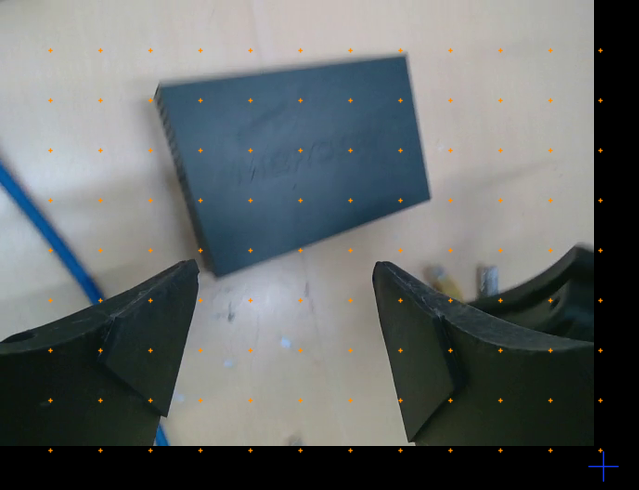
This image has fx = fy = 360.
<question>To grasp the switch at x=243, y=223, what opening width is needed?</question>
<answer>9.8 cm</answer>
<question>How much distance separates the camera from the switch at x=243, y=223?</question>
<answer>19.5 cm</answer>
